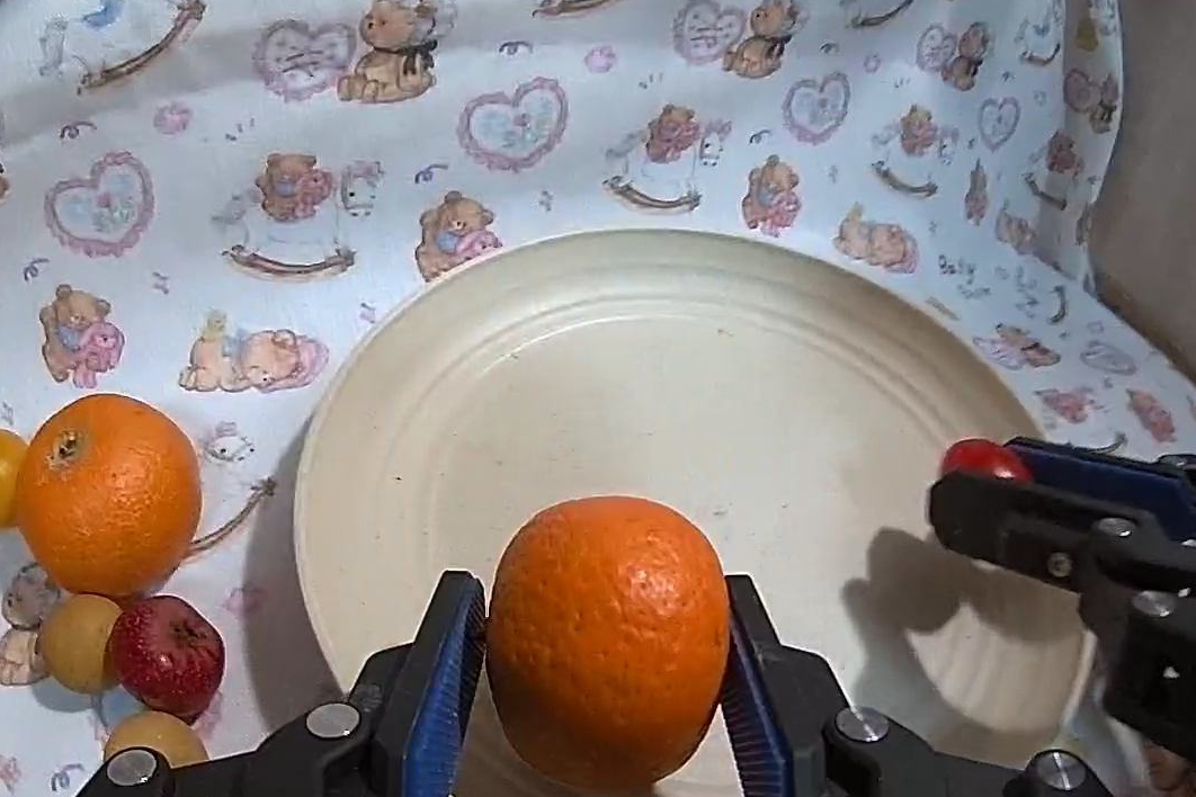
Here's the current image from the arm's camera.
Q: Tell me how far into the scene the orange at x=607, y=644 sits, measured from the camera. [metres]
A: 0.089 m
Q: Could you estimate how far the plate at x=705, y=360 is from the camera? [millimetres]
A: 209 mm
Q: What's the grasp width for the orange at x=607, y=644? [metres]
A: 0.035 m
